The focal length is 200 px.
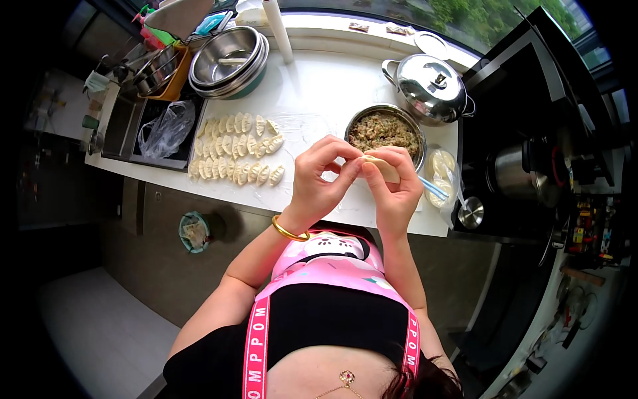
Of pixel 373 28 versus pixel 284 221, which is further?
pixel 373 28

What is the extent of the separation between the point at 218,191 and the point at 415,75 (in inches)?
28.04

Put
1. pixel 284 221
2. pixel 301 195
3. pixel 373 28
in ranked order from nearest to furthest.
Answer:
pixel 301 195
pixel 284 221
pixel 373 28

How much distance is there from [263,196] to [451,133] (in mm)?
669

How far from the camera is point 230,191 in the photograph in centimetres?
60.2

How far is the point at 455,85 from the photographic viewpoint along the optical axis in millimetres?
458

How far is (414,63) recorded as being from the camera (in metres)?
0.49

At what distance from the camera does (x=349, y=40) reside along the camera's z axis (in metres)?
0.55

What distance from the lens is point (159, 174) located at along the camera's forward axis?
0.61 meters

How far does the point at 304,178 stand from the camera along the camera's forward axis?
9.17 inches

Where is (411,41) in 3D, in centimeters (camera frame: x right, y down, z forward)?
(27.6, -50.0, 49.6)

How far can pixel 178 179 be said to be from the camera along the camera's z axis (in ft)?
1.97

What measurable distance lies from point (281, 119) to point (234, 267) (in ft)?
1.54

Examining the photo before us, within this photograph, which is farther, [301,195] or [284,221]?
[284,221]

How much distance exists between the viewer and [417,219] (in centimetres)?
60.5

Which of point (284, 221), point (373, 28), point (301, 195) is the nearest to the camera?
point (301, 195)

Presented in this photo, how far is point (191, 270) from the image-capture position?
1.41 m

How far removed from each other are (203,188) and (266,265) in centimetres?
44.7

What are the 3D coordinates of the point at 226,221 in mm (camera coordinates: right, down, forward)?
(-703, 196, 1281)

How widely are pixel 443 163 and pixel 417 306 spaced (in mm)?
392

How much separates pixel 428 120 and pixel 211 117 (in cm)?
73.2

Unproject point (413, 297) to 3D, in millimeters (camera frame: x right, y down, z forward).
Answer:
(155, 188, 310)
